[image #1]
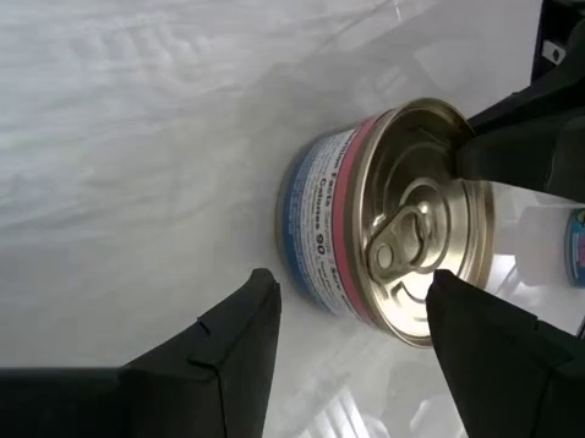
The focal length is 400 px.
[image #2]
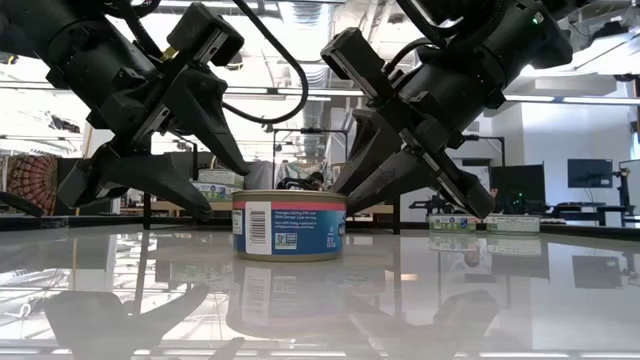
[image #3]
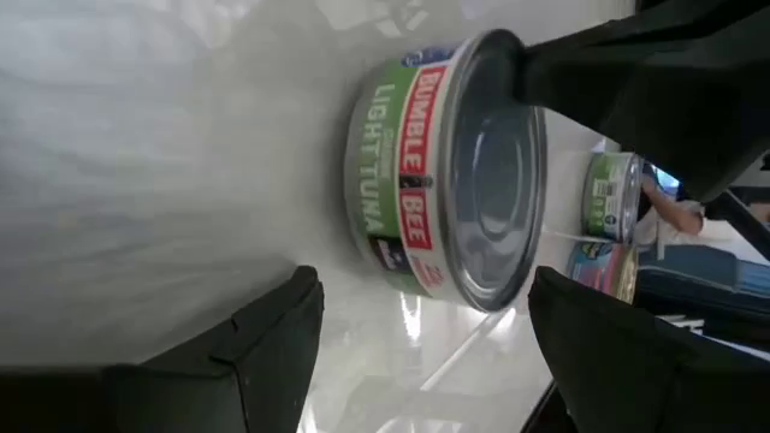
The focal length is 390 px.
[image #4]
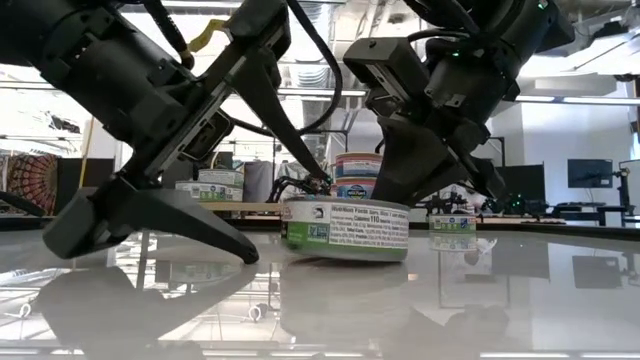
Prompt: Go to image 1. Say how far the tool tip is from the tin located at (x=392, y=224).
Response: ~29 millimeters

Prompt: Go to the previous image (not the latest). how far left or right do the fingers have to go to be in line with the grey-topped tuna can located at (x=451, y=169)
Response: right 5 millimeters

